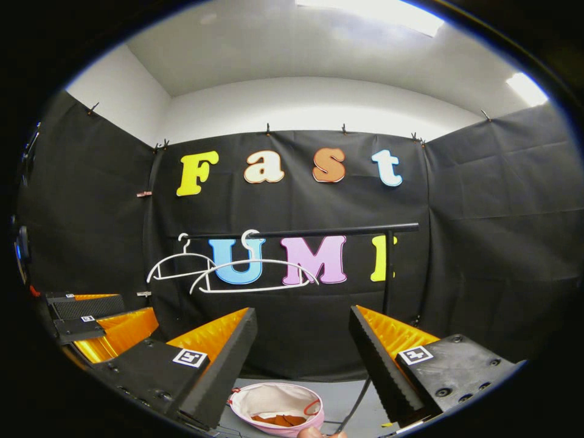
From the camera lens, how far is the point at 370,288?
0.96 m

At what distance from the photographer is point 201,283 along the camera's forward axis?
0.99 meters

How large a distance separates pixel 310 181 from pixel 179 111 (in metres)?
1.79

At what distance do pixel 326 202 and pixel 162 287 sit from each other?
3.848 ft

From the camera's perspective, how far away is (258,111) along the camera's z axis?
1566mm

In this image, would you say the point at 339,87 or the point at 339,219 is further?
the point at 339,87

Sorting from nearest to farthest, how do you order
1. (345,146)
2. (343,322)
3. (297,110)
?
1. (343,322)
2. (345,146)
3. (297,110)

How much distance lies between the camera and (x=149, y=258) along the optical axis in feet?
3.21

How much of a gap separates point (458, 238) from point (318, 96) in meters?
1.87

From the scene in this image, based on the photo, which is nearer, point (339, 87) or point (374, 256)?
point (374, 256)

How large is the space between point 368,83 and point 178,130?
88.08 inches

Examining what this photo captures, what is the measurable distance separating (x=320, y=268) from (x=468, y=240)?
0.87m

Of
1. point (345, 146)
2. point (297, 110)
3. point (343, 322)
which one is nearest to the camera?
point (343, 322)

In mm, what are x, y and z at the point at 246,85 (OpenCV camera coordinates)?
(-534, -1691, 1646)

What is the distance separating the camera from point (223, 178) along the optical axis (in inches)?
43.30

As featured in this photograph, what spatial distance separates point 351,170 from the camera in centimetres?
111.1

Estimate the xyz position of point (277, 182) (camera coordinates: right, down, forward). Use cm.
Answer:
(-8.7, -23.6, 110.3)

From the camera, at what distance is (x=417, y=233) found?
1.00 metres

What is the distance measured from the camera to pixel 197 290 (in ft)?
3.21

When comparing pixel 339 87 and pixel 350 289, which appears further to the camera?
pixel 339 87

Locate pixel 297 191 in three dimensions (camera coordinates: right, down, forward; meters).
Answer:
(0.029, -0.178, 1.094)

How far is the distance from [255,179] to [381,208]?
769 mm

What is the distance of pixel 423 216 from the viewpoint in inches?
40.00
